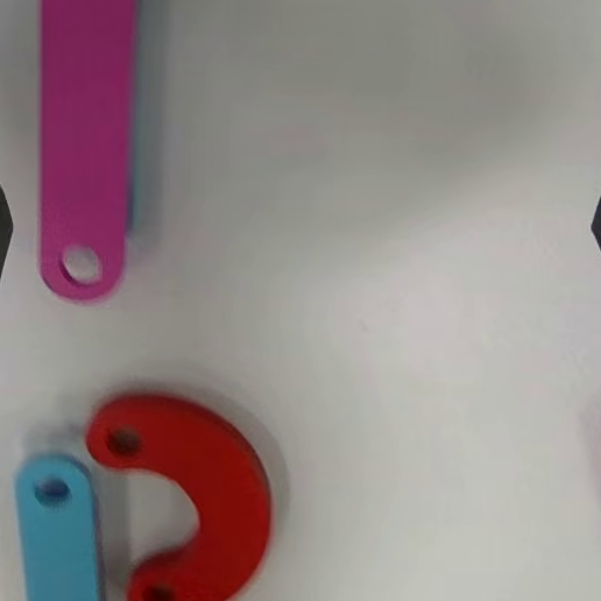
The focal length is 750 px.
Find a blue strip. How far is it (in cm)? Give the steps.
Position in the image: (54, 487)
Edge pixels: (23, 556), (98, 548)
Span in the image = √((98 − 23)² + (556 − 548)²) = 75 px
Actual span ≈ 2.0 cm
Depth = focal length × actual span ÷ span in the image = 750 × 2.0 ÷ 75 = 20.0 cm
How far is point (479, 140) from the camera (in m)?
0.180
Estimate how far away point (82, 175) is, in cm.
16.7
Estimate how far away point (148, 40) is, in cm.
17.6
